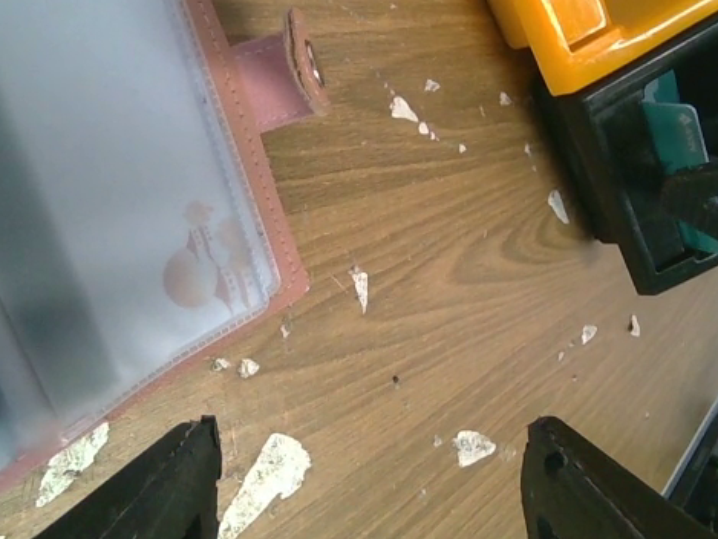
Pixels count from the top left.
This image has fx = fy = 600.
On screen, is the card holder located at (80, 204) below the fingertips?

no

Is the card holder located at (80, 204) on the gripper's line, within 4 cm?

no

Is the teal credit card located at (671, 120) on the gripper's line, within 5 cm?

no

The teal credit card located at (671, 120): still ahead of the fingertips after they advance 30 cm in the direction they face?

no

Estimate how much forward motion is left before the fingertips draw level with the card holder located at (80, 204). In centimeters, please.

approximately 3.1 cm

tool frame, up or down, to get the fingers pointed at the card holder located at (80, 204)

up

